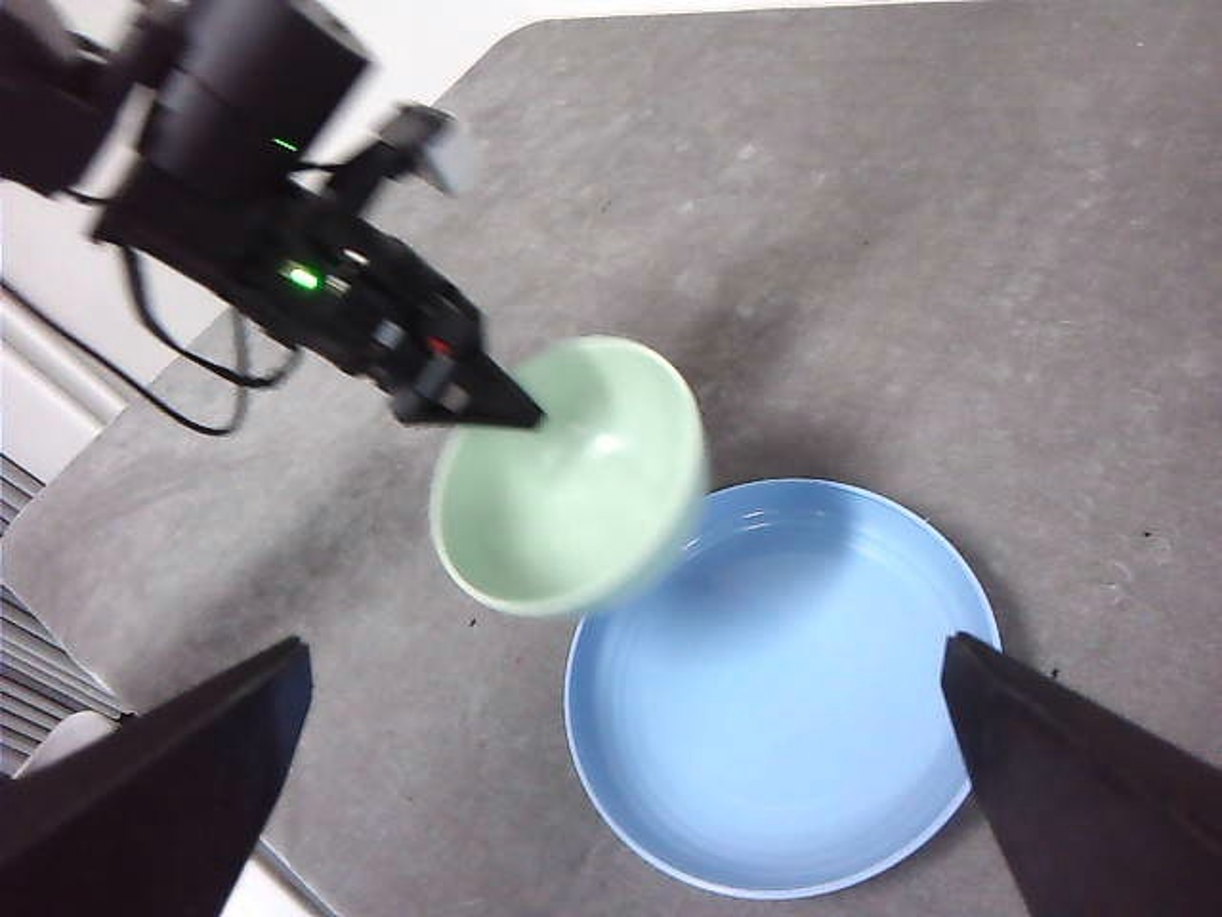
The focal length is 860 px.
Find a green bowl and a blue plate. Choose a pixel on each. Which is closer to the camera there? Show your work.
Green bowl: pixel (558, 516), depth ≈ 44.9 cm
Blue plate: pixel (760, 740), depth ≈ 38.9 cm
Compare the depths: 38.9 < 44.9
Closer to the camera: blue plate
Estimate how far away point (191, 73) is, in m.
0.301
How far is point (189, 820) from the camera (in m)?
0.095
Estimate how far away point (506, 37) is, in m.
0.987
